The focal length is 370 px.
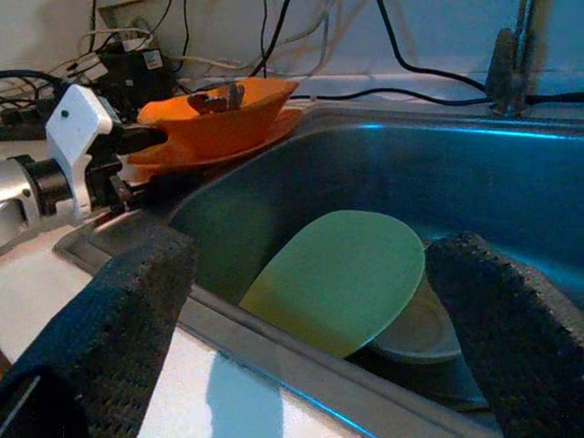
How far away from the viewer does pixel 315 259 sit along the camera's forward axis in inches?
16.34

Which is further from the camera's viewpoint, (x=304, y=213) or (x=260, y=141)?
(x=304, y=213)

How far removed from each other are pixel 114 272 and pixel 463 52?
1.685ft

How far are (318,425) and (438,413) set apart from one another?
0.160 ft

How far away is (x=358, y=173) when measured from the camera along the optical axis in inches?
19.91

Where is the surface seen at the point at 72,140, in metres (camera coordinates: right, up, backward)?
(-0.167, 0.057, -0.280)

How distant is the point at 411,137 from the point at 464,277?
0.407m

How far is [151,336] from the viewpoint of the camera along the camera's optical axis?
7.5 cm

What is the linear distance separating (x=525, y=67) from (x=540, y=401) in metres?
0.429

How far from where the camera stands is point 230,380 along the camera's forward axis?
177 millimetres

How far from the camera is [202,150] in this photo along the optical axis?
1.279 feet

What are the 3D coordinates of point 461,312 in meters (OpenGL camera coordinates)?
(0.041, -0.023, -0.087)

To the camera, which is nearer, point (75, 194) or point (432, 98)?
point (75, 194)

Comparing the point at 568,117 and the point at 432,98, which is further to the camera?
the point at 432,98

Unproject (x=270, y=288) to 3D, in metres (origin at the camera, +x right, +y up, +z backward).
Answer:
(-0.024, -0.085, -0.422)

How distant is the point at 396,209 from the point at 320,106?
196mm

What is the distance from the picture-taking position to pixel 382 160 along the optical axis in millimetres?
489

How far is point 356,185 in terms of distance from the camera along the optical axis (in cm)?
51.3

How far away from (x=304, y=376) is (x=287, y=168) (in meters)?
0.330

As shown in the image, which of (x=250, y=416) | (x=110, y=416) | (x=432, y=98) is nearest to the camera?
(x=110, y=416)

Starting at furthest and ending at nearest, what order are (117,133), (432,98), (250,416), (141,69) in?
(141,69) > (432,98) > (117,133) > (250,416)

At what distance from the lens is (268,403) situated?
0.163m

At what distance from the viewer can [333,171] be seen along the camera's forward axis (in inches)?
19.87
